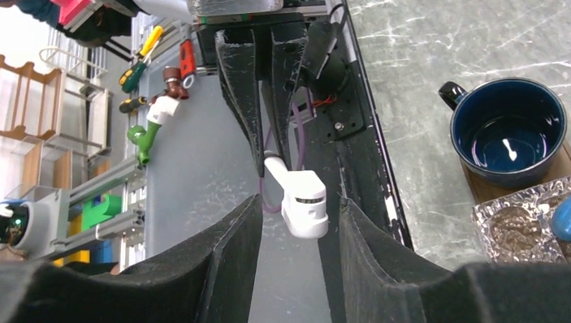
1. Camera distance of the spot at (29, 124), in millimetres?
2389 mm
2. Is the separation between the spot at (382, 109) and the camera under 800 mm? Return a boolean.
True
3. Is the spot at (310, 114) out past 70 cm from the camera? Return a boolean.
False
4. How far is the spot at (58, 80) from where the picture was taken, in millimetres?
2515 mm
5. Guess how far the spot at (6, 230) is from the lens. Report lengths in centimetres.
81.9 cm
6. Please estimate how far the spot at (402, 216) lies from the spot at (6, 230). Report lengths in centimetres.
85.5 cm
